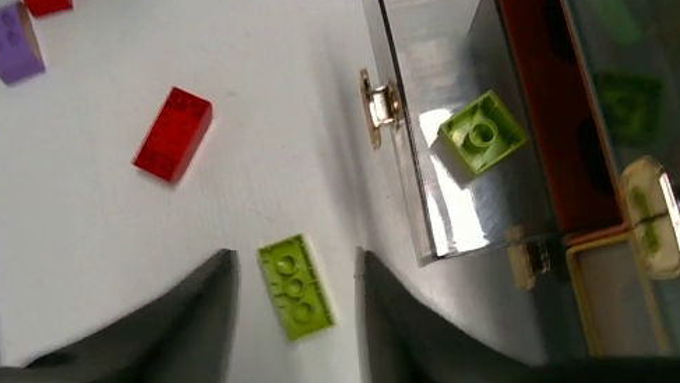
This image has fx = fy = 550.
Prompt: If one arm comes in from the left edge of the photo and another from the right, which arm is farther from the drawer seen at x=659, y=81, left or right?
Response: left

Prompt: Suppose the picture were reflected as in a mirror. Where would the red lego seen at x=166, y=153 sit relative to the gripper, left or right?
Response: right

